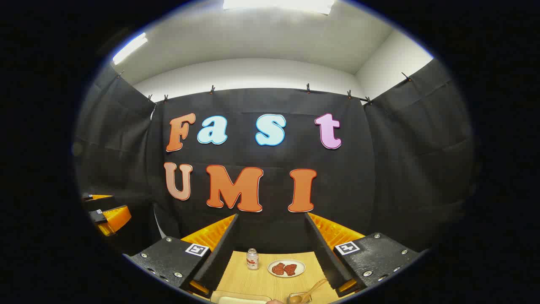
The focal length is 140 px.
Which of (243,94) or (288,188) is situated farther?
(243,94)

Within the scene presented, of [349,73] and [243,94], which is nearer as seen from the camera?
[243,94]

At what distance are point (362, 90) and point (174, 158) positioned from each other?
94.41 inches

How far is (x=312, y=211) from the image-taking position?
0.702 metres

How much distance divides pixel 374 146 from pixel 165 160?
4.849 feet

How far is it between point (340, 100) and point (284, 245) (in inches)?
46.74

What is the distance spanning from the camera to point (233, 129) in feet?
2.624

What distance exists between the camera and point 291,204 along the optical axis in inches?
28.08

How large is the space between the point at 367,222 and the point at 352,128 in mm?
773

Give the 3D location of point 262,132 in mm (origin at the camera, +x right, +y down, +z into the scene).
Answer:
(-53, -146, 784)

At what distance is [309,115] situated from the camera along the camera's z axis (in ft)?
2.654

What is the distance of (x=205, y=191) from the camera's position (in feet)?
2.450

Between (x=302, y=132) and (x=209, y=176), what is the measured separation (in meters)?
0.644

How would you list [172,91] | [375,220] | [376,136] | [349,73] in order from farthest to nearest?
[349,73]
[172,91]
[376,136]
[375,220]

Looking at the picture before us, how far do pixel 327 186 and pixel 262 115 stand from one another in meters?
0.631

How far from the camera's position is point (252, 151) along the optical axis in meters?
0.771

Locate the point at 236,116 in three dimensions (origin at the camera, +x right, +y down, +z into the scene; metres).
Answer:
(-0.222, -0.275, 0.813)

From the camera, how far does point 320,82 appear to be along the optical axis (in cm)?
141.9

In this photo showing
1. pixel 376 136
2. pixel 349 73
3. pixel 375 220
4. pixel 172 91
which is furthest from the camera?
pixel 349 73

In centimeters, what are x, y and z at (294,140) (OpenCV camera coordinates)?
(13.7, -9.5, 77.8)

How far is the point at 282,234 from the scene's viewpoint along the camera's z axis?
678mm

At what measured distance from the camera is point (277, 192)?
28.66 inches

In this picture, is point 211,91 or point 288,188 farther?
point 211,91
